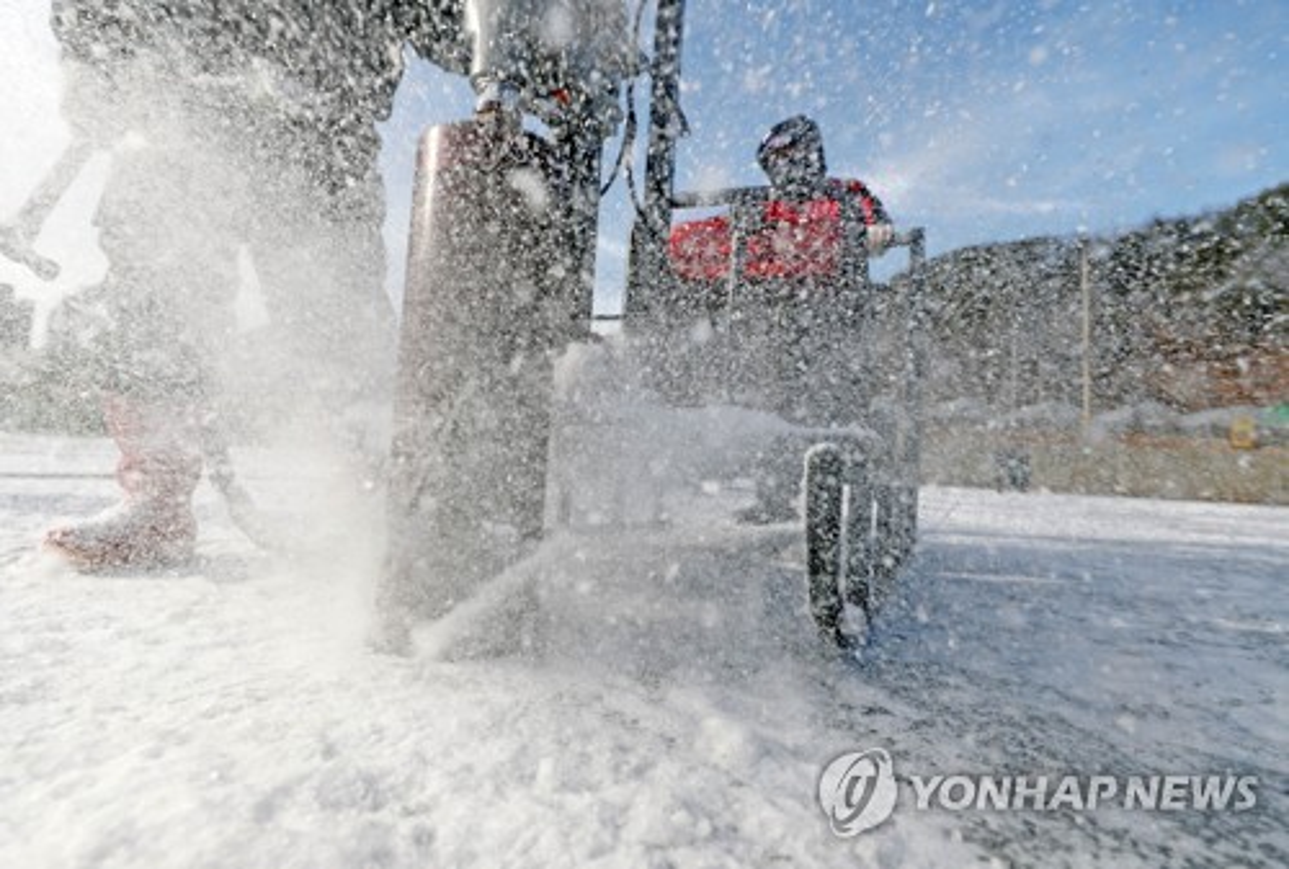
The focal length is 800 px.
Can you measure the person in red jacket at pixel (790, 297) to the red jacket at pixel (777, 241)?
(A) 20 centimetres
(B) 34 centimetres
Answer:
(B)
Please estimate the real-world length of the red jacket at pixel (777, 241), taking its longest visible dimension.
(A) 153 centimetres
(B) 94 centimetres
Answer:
(B)
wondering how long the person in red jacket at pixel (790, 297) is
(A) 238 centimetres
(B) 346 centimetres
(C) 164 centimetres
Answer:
(C)
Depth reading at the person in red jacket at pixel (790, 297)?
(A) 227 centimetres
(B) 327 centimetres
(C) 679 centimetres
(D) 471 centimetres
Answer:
(B)
